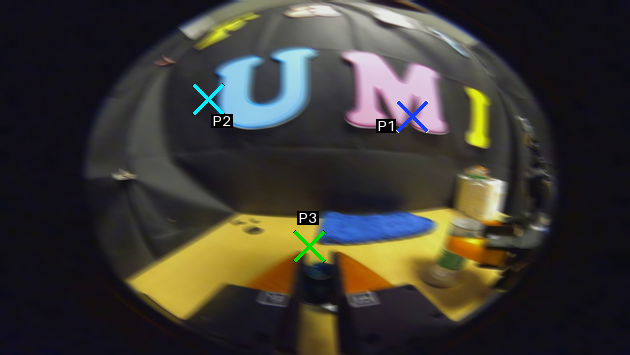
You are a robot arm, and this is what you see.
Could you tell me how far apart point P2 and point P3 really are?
Just about 59.9 cm.

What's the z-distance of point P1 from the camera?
Maybe 35.1 cm.

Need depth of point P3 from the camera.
Its depth is about 36.0 cm.

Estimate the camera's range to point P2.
About 36.5 cm.

